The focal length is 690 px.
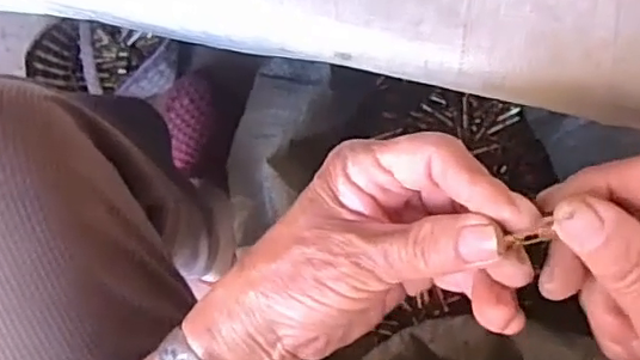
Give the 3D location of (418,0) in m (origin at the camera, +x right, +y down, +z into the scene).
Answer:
(0.053, -0.095, 0.366)

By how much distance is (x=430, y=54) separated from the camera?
368mm

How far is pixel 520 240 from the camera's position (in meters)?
0.245

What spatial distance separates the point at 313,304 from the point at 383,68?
0.160 m

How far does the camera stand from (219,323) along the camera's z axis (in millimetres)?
290

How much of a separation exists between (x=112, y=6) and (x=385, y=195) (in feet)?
0.678

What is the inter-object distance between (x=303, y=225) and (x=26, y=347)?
17.7 centimetres

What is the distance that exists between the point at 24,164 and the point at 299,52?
0.508 ft

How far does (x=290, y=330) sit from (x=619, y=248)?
0.429 ft

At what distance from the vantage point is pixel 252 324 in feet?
0.934

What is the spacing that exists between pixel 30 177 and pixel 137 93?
395 millimetres

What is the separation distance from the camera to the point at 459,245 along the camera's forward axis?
24.6cm

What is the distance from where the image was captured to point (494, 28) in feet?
1.174

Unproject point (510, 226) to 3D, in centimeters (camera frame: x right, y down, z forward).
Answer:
(6.6, 1.6, 23.6)

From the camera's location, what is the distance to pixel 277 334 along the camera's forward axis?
287 millimetres

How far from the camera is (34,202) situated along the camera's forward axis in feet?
1.176

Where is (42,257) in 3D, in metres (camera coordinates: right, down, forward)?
(-0.141, 0.040, 0.360)

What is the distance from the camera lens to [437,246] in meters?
0.253
